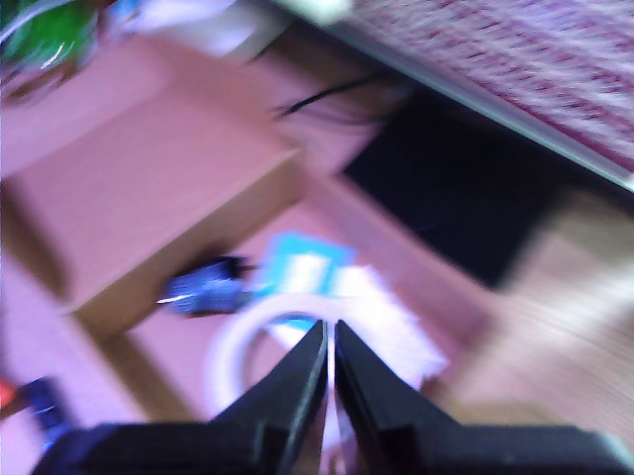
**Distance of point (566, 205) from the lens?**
17.1 inches.

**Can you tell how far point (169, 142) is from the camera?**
15.5 inches.

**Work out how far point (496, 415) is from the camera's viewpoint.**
13.2 inches.

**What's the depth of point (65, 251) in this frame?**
12.2 inches.

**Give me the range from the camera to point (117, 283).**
12.2 inches.

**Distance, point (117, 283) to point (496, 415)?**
11.3 inches.

